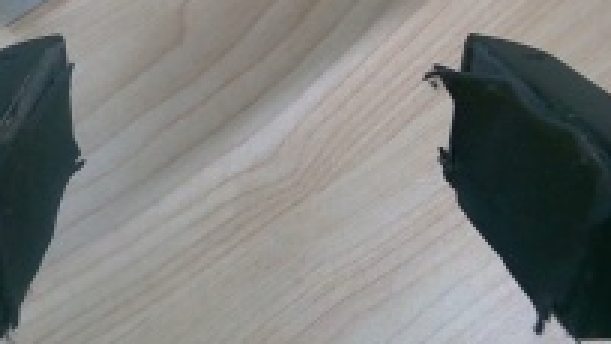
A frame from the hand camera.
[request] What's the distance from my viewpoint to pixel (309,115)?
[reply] roughly 22.8 cm
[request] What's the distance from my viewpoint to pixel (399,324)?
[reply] roughly 21.3 cm
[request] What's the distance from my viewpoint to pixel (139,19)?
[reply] roughly 22.7 cm
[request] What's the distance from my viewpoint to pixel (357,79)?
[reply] roughly 23.5 cm
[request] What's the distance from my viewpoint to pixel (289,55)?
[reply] roughly 23.3 cm
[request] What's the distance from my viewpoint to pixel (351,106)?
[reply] roughly 23.1 cm
